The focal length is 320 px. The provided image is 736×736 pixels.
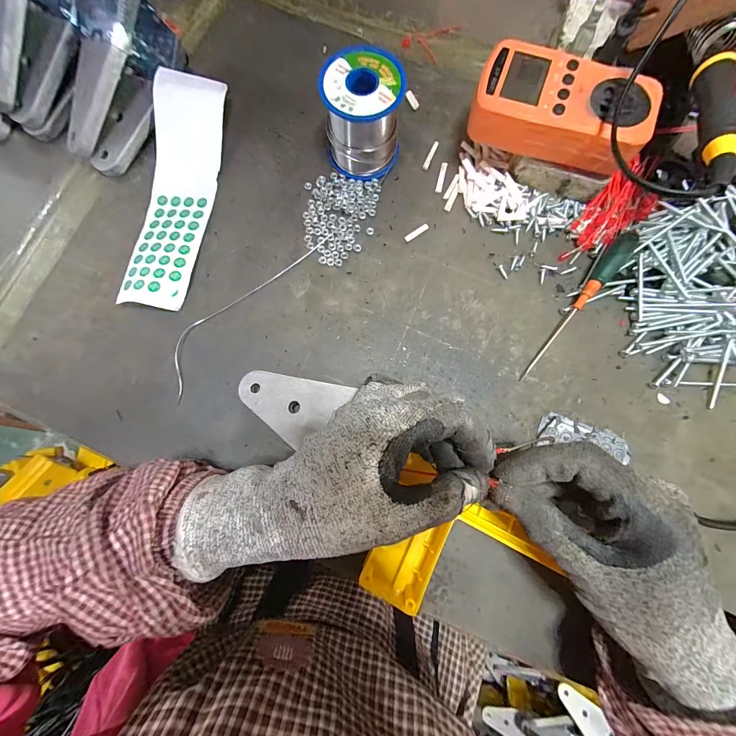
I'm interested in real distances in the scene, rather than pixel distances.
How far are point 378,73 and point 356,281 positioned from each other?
15.4 centimetres

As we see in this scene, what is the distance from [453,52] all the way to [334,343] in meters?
0.317

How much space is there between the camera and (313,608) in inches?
12.73

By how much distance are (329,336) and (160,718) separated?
0.251 m

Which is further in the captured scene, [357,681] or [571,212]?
[571,212]

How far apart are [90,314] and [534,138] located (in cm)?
39.0

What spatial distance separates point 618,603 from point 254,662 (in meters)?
0.216

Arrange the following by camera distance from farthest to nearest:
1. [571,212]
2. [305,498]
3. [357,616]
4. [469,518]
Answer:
[357,616]
[571,212]
[469,518]
[305,498]

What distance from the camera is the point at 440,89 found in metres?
0.310

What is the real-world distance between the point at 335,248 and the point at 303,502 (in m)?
0.215

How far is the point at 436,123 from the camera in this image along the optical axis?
1.004ft

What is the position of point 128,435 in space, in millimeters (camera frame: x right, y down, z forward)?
(-195, 55, 259)

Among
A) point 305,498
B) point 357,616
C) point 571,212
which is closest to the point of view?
point 305,498

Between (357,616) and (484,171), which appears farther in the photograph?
(357,616)

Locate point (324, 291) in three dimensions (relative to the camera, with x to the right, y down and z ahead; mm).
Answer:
(-38, -67, 279)

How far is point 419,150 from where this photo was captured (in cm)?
30.4

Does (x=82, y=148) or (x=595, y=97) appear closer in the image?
(x=595, y=97)

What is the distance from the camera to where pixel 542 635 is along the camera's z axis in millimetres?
230

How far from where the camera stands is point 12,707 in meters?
0.175

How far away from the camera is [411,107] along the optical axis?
0.309 meters

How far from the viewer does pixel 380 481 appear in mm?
156

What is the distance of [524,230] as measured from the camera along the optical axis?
11.24 inches

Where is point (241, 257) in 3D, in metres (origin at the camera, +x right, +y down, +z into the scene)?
(-0.113, -0.099, 0.285)
